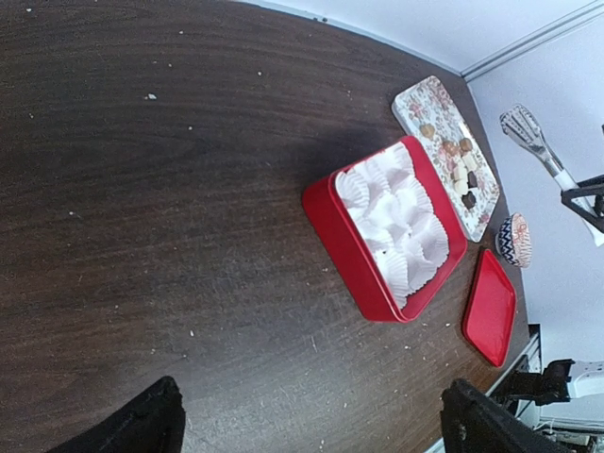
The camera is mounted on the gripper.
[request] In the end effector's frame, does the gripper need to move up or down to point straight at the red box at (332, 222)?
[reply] down
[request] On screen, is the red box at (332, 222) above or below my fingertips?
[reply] above
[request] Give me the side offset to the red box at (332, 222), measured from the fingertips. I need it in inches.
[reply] right 0.8 in
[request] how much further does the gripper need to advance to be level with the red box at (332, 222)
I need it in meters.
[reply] 0.240 m
